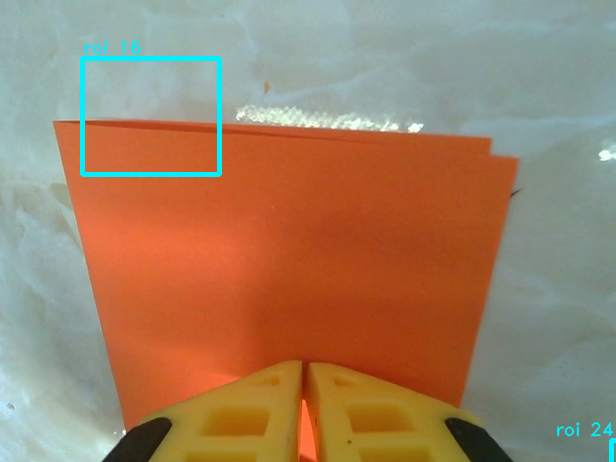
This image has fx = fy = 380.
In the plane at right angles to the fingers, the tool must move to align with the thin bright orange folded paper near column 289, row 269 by 0.5 cm to the left and 3.0 cm up.
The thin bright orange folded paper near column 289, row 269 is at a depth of 8.2 cm.
